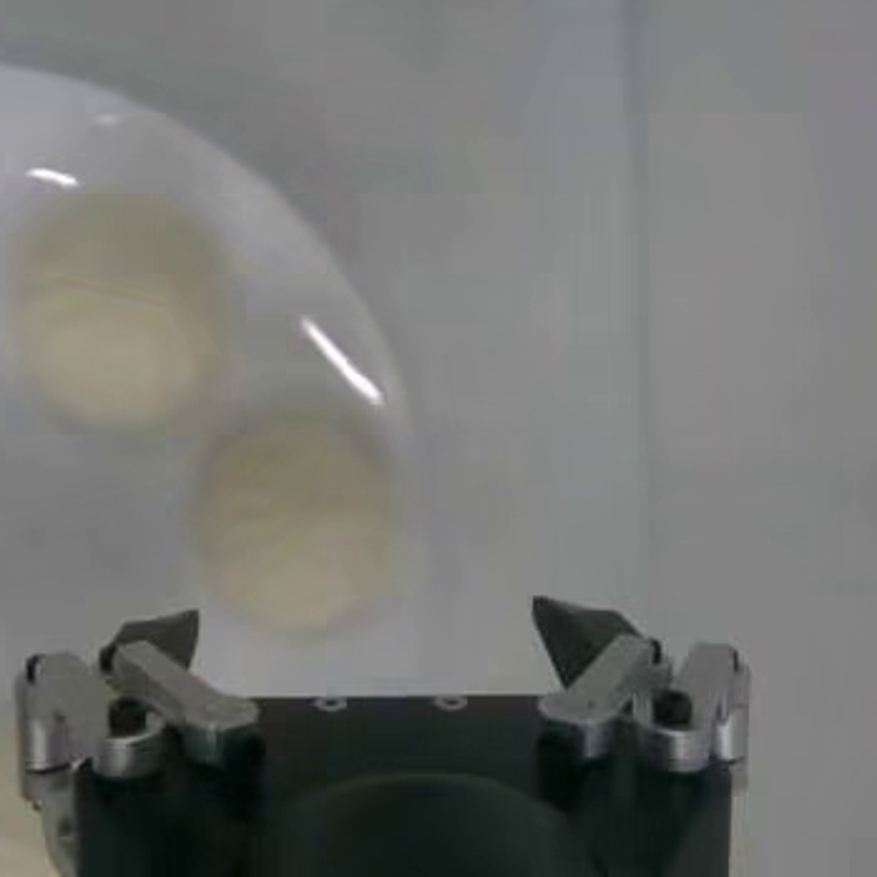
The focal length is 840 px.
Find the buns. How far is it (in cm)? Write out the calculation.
Pixel: (295, 518)
Edge pixels: (296, 405), (296, 637)
Size in the image = 637 - 405 = 232 px
Actual size ~ 9.5 cm
Depth = focal length * actual size / size in the image = 840 * 9.5 / 232 = 34.4 cm
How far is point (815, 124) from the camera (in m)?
0.428
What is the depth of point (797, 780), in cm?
40.0
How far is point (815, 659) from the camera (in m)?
0.399
